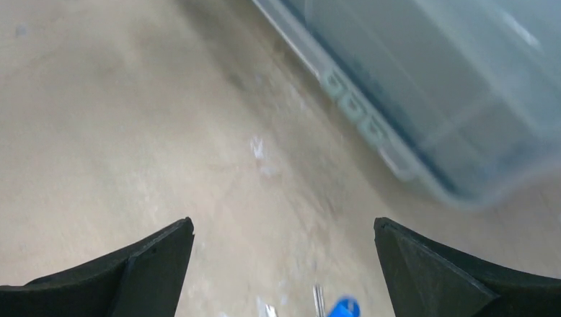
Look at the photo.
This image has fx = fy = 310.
Estimate depth: pixel <536, 203>. -> 276 millimeters
Pixel <93, 116> — depth? -> 344 millimeters
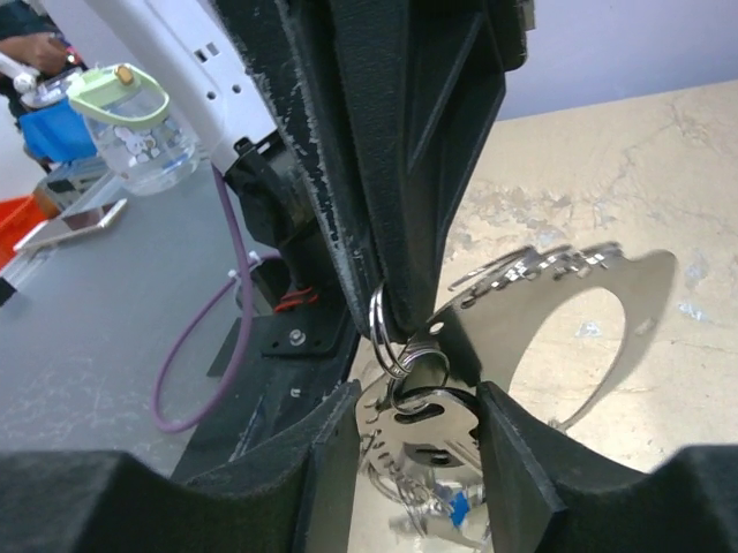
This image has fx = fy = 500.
Estimate depth: pixel <379, 135>. -> 99 millimeters
Pixel <585, 302> — depth? -> 358 millimeters
